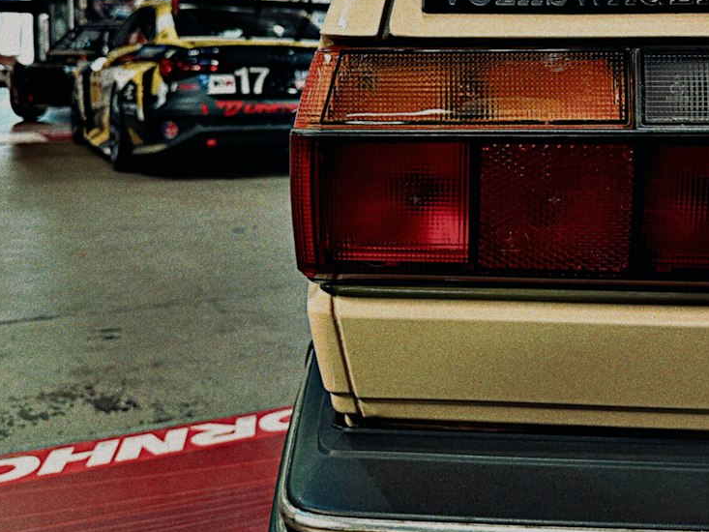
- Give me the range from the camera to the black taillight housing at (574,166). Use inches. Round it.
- Its depth is about 26 in.
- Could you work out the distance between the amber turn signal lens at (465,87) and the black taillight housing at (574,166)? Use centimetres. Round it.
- About 9 cm apart.
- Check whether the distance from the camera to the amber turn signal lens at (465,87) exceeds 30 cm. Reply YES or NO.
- YES
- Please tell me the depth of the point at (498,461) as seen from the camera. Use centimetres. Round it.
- It's 65 cm away.
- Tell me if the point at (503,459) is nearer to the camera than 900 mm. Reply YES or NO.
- YES
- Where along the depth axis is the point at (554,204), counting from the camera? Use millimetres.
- 658 mm.
